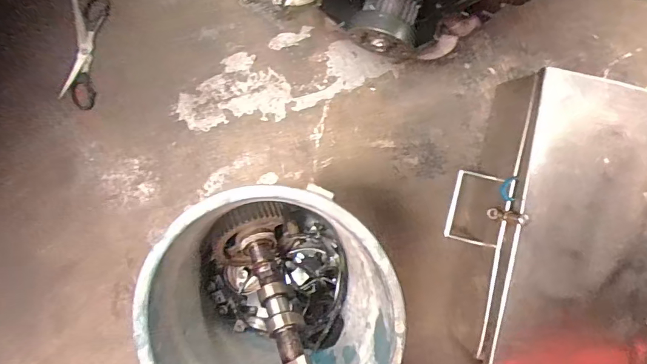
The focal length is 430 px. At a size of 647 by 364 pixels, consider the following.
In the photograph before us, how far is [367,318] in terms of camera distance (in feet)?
1.716

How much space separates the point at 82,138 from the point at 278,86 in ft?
1.003

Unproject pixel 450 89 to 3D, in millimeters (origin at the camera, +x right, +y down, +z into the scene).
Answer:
(198, -144, 677)

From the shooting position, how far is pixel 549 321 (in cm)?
56.8

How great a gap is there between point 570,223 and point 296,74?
0.429 meters

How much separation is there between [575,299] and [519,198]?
0.152 metres

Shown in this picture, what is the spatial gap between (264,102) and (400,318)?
377 millimetres

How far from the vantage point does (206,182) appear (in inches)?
25.83

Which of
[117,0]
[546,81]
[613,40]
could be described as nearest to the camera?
[546,81]

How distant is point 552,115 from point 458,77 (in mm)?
169

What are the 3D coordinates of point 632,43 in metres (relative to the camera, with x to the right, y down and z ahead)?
(0.496, -0.223, 0.701)

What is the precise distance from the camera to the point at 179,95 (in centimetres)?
64.6

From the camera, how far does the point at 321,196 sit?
43.5cm

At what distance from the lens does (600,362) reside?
1.958 feet

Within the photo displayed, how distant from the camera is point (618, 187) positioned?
1.893 feet

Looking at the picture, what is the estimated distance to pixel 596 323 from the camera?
1.907 feet

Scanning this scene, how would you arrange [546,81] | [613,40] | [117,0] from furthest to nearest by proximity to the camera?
[613,40] → [117,0] → [546,81]

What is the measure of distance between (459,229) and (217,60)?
0.456 m

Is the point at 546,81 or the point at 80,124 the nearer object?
the point at 546,81

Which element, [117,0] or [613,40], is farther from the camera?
[613,40]

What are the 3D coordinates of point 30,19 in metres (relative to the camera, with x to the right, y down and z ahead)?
(-0.459, -0.255, 0.660)

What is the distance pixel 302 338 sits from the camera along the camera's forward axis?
1.887ft
